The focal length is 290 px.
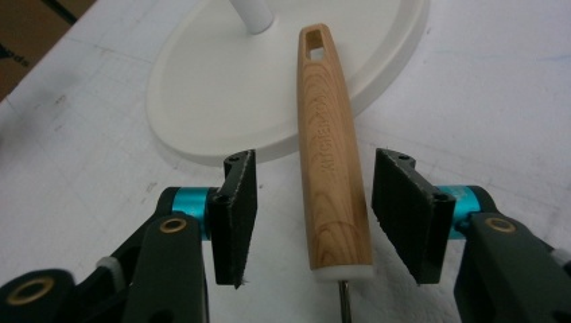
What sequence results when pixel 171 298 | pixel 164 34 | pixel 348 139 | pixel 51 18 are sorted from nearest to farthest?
1. pixel 171 298
2. pixel 348 139
3. pixel 164 34
4. pixel 51 18

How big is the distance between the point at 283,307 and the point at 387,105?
100 millimetres

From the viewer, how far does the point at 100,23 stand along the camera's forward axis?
40.4cm

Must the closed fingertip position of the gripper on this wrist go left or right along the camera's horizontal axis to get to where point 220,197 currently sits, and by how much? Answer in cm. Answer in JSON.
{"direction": "left", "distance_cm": 2.5}

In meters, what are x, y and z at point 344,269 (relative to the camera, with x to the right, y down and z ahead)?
(0.018, 0.034, 0.090)

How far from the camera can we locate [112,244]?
17.7 cm

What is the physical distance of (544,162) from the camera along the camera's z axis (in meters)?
0.097

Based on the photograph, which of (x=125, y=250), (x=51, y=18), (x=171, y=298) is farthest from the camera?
(x=51, y=18)

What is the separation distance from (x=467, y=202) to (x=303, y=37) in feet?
0.351

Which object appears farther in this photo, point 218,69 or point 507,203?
point 218,69

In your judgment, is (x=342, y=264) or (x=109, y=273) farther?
(x=342, y=264)

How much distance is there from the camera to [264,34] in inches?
7.27

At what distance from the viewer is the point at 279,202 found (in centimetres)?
13.7

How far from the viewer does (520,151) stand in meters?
0.102

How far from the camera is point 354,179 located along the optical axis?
0.334 ft

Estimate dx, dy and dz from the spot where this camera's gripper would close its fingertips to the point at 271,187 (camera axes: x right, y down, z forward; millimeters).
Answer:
(-16, 7, 31)

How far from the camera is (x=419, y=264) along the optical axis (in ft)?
0.235

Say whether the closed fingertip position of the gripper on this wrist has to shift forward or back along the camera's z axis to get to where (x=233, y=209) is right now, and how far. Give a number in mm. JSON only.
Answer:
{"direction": "back", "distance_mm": 41}

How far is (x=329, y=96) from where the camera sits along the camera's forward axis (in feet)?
0.393

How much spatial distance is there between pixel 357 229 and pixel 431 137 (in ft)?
0.182

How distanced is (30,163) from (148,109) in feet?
0.579

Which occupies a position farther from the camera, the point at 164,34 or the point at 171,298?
the point at 164,34

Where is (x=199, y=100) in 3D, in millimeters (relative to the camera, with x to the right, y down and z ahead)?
(-53, -38, 183)

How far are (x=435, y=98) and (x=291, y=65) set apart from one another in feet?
0.242

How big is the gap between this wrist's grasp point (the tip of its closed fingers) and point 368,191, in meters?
0.024

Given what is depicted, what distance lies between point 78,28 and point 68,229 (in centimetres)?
37.8

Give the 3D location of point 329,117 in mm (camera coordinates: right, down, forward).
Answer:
(17, -17, 114)
